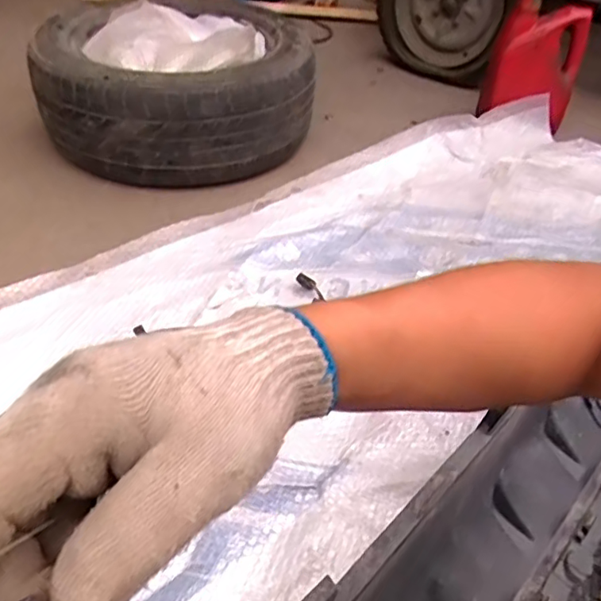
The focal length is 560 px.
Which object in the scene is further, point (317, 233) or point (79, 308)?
point (317, 233)

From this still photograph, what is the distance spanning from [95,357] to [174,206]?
966mm

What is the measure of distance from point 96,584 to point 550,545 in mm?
618

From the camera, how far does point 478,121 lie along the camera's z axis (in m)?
1.382

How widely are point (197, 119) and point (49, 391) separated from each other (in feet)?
3.215

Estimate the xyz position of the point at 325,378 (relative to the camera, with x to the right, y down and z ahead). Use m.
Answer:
(0.010, 0.032, 0.228)

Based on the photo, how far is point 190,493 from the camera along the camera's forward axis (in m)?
0.163

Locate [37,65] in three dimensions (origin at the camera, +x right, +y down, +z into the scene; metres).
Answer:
(-0.510, -0.455, 1.087)

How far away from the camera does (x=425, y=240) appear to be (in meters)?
1.065

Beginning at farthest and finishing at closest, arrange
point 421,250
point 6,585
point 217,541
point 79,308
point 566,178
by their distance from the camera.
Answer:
point 566,178 > point 421,250 > point 79,308 > point 217,541 > point 6,585

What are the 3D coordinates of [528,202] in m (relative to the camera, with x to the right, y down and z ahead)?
(0.470, -0.203, 1.159)

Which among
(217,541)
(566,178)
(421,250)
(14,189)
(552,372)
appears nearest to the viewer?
(552,372)

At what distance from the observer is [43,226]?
1019 mm

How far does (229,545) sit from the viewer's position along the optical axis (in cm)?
60.4

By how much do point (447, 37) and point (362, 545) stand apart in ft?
5.140

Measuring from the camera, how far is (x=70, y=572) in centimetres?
14.8

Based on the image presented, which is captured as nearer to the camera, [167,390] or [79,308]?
[167,390]

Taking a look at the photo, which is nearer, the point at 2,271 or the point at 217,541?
the point at 217,541

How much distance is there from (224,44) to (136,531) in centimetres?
116.0

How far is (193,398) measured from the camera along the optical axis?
173mm

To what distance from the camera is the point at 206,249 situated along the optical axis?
39.92 inches

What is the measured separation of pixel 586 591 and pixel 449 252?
0.583 metres

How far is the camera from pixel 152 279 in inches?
36.87
